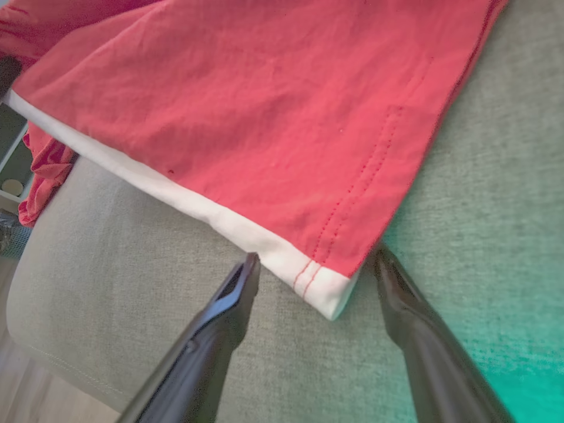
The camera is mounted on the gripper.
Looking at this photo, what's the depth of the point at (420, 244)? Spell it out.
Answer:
one hundred four millimetres
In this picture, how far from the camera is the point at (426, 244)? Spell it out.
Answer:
one hundred two millimetres
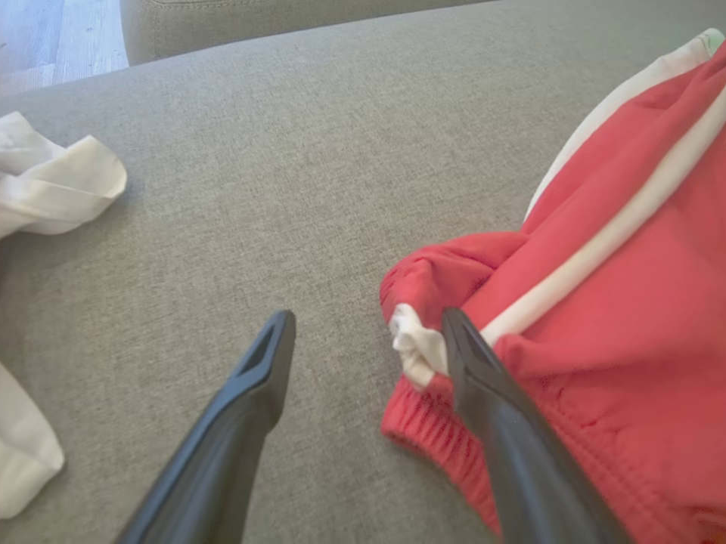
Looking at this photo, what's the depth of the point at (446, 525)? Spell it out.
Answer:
one hundred six millimetres
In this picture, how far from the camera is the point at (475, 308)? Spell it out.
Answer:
one hundred nineteen millimetres
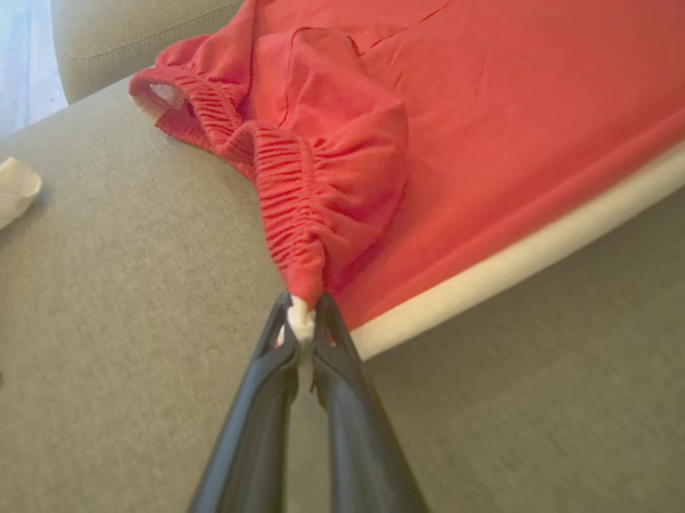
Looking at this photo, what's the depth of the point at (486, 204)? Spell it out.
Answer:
one hundred forty millimetres
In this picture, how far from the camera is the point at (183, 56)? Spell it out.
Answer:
one hundred eighty-one millimetres
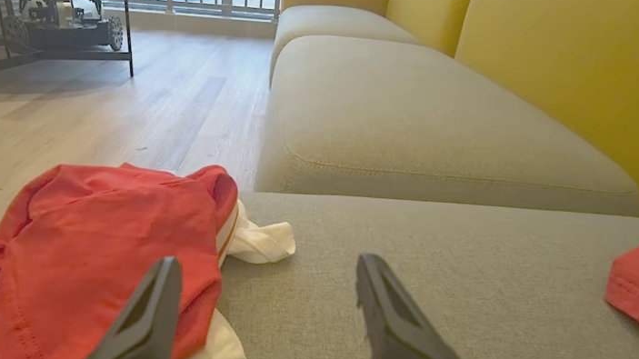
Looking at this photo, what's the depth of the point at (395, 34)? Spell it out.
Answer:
one thousand six hundred five millimetres
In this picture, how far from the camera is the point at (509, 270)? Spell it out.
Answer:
three hundred forty-nine millimetres
